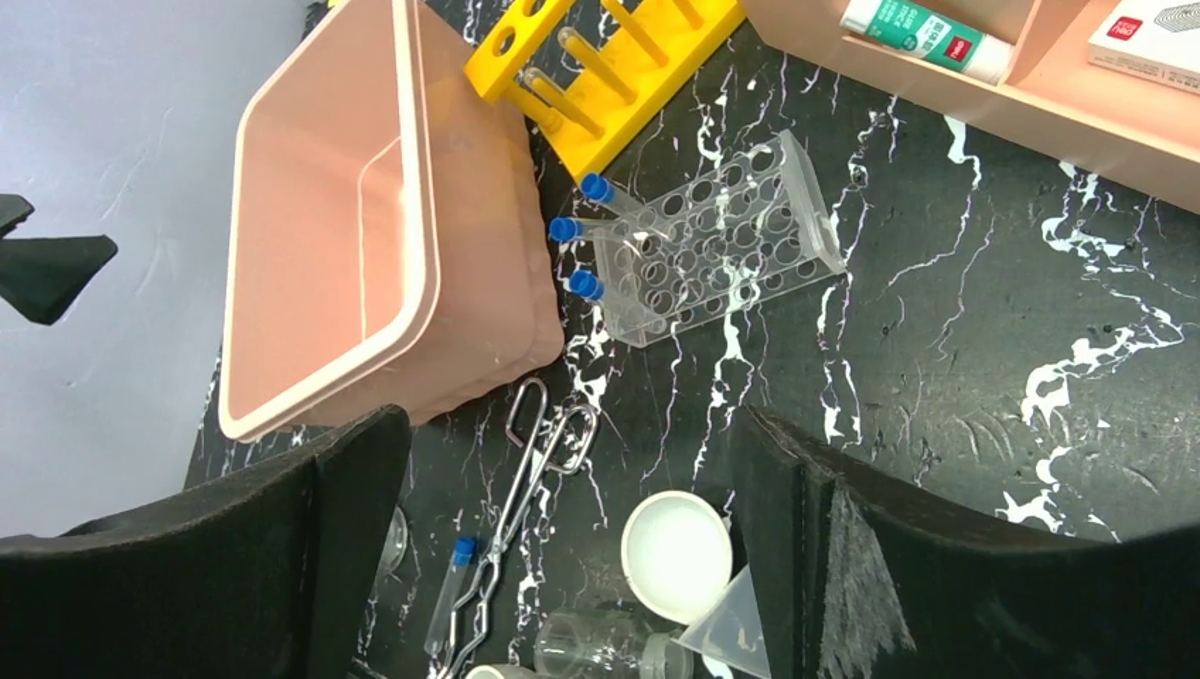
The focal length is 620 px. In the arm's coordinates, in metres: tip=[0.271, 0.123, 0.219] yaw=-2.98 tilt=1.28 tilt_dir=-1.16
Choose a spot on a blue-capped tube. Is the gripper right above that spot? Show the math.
Blue-capped tube: at (450, 594)
Where the gripper would land: (834, 479)
Offset right in the picture ≈ -0.278 m
Offset up in the picture ≈ -0.064 m
Picture right, in the arm's axes = (cos(yaw), sin(yaw)) = (cos(-2.98), sin(-2.98)) = (-0.987, -0.161)
Picture up, in the arm's axes = (-sin(yaw), cos(yaw)) = (0.161, -0.987)
Move = offset right × picture right + offset up × picture up = -0.278 × (-0.987, -0.161) + (-0.064) × (0.161, -0.987) = (0.264, 0.108) m
Goal = tip + move = (0.271, 0.123) + (0.264, 0.108) = (0.535, 0.231) m
Distance to move = √(0.264² + 0.108²) = 0.285 m
Lined up (within 0.02 m)? 0.285 ≥ 0.02, so no
